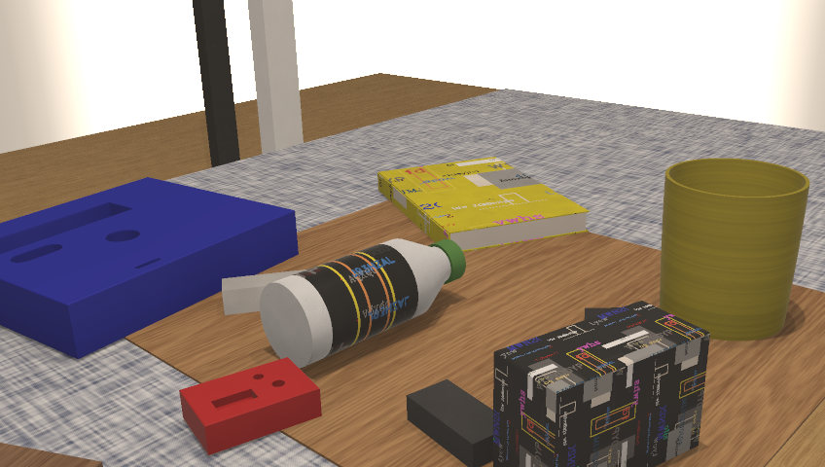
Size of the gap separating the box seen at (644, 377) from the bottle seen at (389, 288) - 131 mm
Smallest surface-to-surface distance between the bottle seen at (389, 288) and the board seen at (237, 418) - 12 mm
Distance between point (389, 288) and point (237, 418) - 135 mm
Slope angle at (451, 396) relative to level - 0°
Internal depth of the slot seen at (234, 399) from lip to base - 5 mm
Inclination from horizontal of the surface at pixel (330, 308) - 61°
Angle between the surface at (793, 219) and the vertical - 1°
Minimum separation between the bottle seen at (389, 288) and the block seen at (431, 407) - 70 mm
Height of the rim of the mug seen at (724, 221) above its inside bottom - 90 mm
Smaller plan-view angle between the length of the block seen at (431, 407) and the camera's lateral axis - 55°
